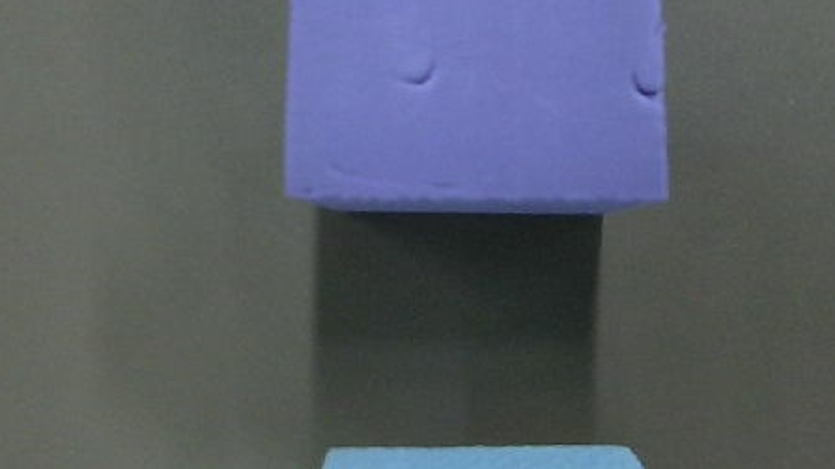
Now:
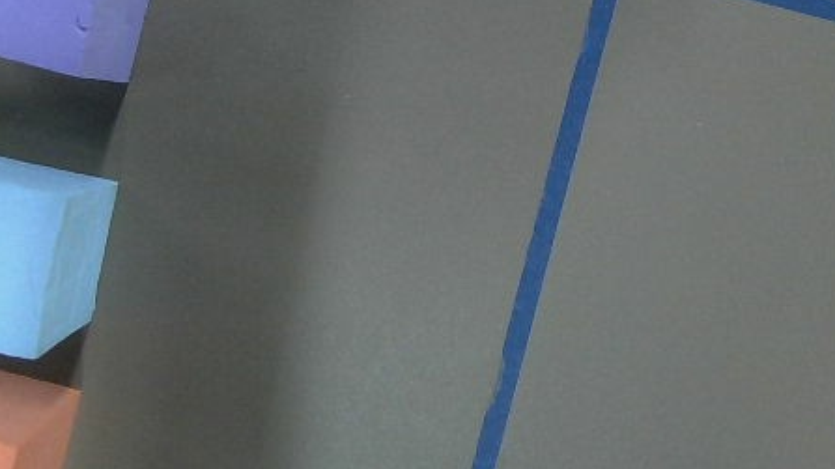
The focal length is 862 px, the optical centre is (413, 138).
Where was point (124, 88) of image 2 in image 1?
[592, 226]
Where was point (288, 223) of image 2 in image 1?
out of view
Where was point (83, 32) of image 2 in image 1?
[653, 101]
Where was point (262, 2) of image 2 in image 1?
[797, 6]
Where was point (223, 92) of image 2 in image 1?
[775, 185]
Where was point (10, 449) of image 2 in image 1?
out of view
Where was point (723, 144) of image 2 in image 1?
out of view
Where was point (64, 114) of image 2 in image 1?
[496, 303]
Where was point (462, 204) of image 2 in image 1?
out of view
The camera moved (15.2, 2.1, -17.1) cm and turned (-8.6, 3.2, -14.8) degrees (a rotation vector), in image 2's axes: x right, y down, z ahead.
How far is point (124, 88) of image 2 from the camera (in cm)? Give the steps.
Same point in image 1: (592, 226)
Lens distortion: small
With the camera's turn undone = (592, 226) rotated by (8.6, -3.2, 14.8) degrees = (530, 133)
Shift in x = 530 - 124 = 406 px
Pixels from centre = 530 - 413 = 117 px
Depth = (focal length · move right - pixels from centre · move ahead) / shift = (862 · 15.2 - 117 · (-17.1)) / 406 = (13102.4 - (-2000.7)) / 406 = 15103.1 / 406 = 37.2 cm
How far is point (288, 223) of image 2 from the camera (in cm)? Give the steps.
Same point in image 1: out of view, so can't triangulate
Depth by eye ≈ 37.5 cm
